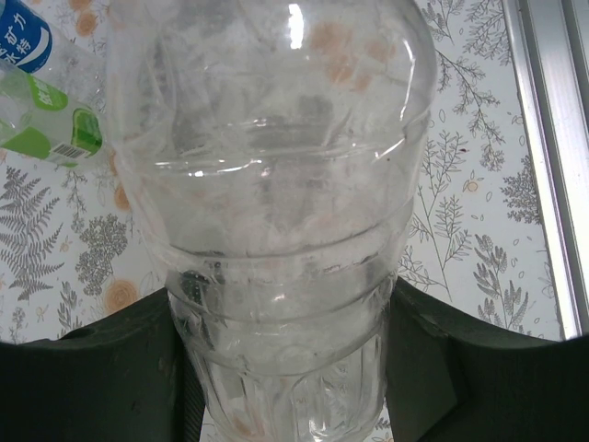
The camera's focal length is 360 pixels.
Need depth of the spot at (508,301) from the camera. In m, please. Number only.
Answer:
0.273
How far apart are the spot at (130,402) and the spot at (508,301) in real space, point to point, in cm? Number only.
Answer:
28.4
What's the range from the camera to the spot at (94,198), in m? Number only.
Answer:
0.382
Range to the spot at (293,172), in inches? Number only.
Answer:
12.6
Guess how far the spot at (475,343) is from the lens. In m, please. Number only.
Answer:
0.064
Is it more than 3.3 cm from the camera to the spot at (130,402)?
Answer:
yep
